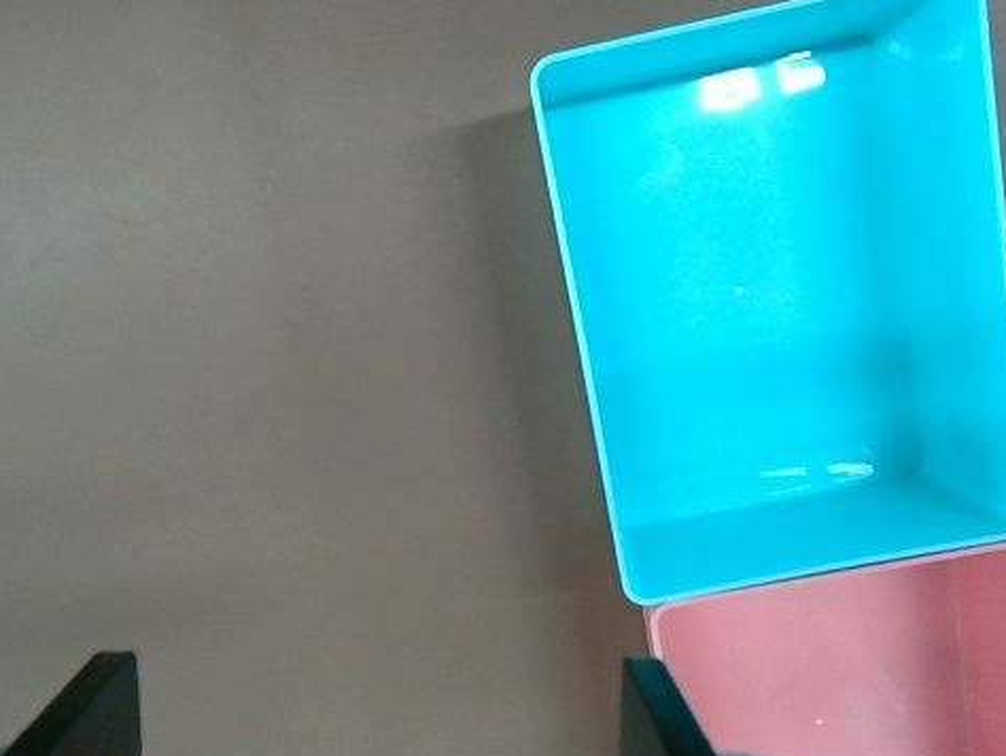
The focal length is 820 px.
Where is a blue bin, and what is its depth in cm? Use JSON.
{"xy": [773, 177], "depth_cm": 54.1}
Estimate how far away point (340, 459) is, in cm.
58.1
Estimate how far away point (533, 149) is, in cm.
54.3
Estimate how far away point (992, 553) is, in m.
0.531
